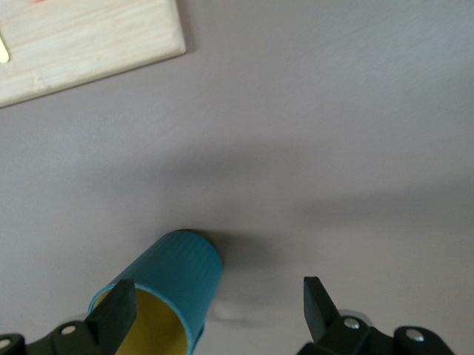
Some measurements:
Q1. Tell me whether the cutting board at (64, 44) is above or below the gripper axis in the wrist view, and how far. (in centimetres)
A1. 16.6 cm up

Q2. The gripper needs to line up with the cutting board at (64, 44); what side-to-side move does that take? (in centimetres)
A2. 13.9 cm to the left

Q3. Quick check: fingertips to the cutting board at (64, 44), along the approach axis, how far? (in centimetres)
A3. 10.4 cm

